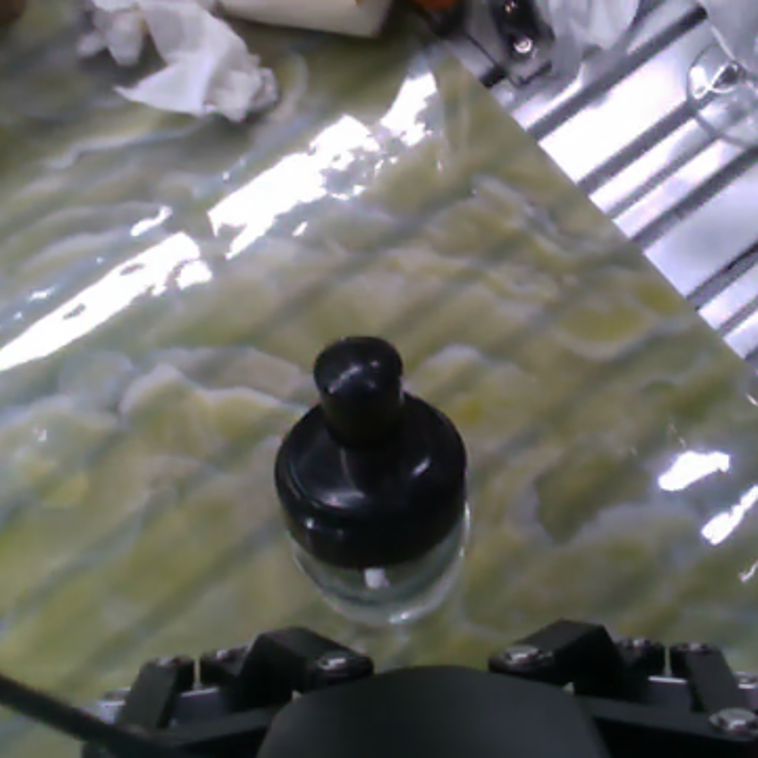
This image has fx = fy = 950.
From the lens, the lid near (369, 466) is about 12 in away.
